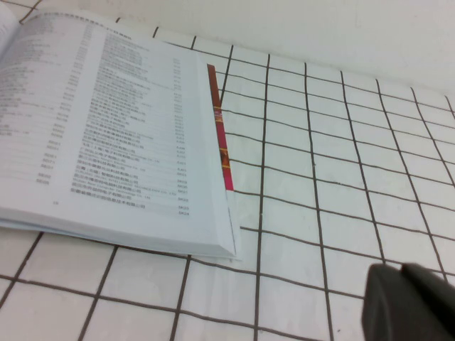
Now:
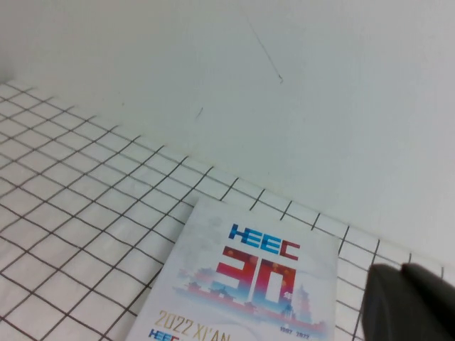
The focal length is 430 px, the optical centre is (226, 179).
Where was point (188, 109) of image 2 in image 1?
out of view
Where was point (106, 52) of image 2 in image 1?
out of view
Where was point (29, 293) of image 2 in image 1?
out of view
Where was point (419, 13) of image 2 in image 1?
out of view
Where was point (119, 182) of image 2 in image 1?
out of view
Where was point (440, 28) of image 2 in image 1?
out of view
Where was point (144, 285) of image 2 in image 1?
out of view
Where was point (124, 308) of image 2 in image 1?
out of view
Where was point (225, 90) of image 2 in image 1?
out of view
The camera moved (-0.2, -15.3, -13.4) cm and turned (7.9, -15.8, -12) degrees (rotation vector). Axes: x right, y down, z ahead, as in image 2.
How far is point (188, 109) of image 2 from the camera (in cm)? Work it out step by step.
Match in image 1: out of view, so can't triangulate
Depth ≈ 70.7 cm
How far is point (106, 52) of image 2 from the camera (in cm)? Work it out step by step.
Match in image 1: out of view, so can't triangulate
Depth ≈ 71.3 cm
